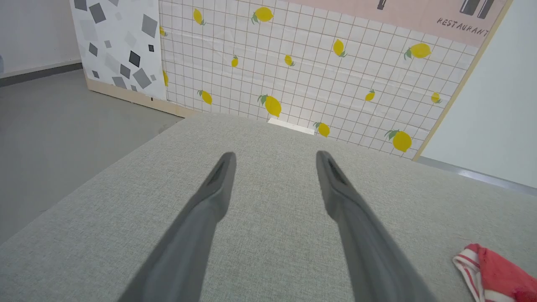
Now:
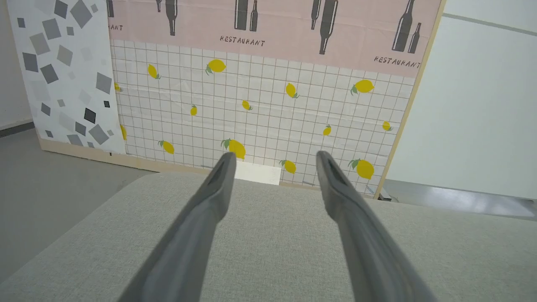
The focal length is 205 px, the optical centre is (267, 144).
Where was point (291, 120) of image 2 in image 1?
[333, 81]
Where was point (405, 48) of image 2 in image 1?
[475, 11]
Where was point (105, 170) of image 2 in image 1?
[146, 114]
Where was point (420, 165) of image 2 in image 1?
[459, 146]
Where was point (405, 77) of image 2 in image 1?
[468, 46]
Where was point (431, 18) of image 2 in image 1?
out of view
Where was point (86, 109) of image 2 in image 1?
[131, 52]
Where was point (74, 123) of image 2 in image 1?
[119, 66]
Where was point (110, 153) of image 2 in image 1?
[151, 98]
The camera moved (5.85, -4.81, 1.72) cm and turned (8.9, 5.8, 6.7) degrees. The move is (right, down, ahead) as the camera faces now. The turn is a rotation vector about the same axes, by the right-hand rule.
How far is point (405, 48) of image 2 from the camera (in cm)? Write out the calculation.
In image 1: (475, 11)
Lens distortion: too large to triangulate
Depth: about 74.7 cm
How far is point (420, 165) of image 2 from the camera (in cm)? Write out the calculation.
In image 1: (459, 146)
Lens distortion: too large to triangulate
Depth: about 107.3 cm
